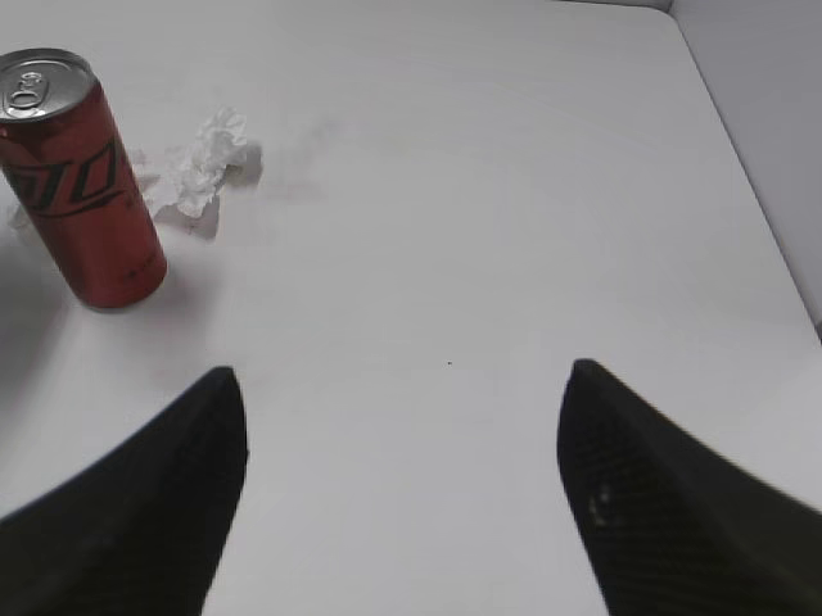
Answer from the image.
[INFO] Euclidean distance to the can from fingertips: 25 cm
